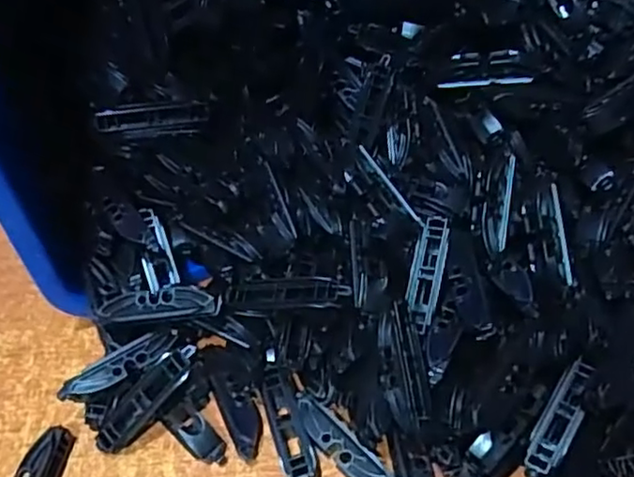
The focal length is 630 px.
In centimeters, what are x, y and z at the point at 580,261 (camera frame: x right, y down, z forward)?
(15.7, 1.4, 37.2)

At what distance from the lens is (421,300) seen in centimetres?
38.0

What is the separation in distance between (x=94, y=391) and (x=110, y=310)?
0.160ft

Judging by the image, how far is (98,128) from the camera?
0.414 metres

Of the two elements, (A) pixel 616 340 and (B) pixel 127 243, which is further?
(B) pixel 127 243

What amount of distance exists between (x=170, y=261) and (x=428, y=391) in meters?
0.195

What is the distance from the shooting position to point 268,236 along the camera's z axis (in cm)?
38.9

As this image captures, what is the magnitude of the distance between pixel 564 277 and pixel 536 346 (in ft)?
0.154

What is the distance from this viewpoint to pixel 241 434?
0.369 meters

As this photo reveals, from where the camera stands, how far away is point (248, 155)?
415mm

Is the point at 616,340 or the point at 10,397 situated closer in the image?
the point at 616,340

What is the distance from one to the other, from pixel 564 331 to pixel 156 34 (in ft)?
1.072

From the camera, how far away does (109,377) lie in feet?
1.235

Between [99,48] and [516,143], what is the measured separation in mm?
287

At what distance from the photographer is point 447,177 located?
405 millimetres

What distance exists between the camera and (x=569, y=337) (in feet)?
1.213

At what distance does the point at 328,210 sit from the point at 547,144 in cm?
14.7

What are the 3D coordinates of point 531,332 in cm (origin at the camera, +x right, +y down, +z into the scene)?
(12.3, 5.4, 35.9)

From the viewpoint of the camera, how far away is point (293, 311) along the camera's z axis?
0.376 metres

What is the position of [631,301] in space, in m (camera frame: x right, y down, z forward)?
(0.188, 0.038, 0.374)
